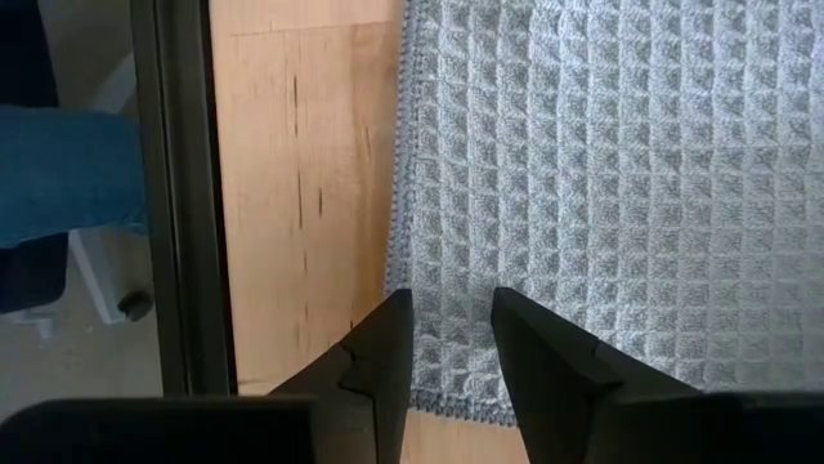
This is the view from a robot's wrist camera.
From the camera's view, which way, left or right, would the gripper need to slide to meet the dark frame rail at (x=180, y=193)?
left

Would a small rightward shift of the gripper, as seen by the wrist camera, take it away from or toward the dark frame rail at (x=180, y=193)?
away from

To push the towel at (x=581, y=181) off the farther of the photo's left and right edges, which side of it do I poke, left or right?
right

